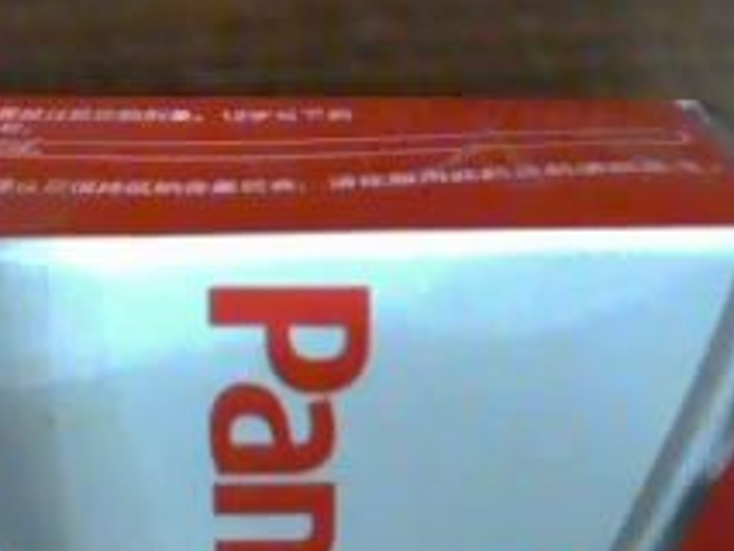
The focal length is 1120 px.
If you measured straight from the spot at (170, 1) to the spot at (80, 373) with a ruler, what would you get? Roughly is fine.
Estimated: 0.04m.
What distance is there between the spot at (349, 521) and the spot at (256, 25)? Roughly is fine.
My estimate is 0.04m.
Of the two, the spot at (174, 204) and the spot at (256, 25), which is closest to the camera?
Going with the spot at (174, 204).
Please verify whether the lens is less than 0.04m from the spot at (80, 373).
no
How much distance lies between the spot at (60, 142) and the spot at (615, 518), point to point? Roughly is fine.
I get 0.04m.
